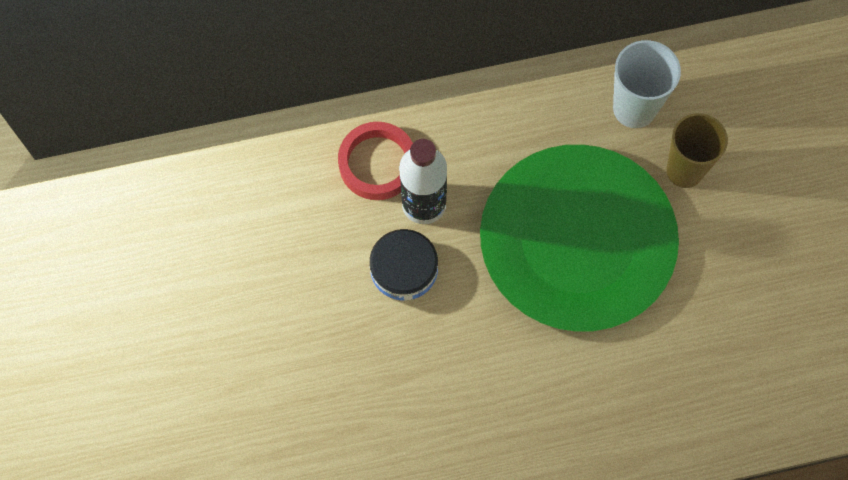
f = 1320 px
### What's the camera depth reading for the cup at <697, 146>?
168 centimeters.

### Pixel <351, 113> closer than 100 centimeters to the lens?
No.

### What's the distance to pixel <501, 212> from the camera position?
167 centimeters.

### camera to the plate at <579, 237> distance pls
167 centimeters.

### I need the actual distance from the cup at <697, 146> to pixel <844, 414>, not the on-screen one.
38 centimeters.

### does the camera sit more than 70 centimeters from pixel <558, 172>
Yes.

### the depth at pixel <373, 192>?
167 centimeters.

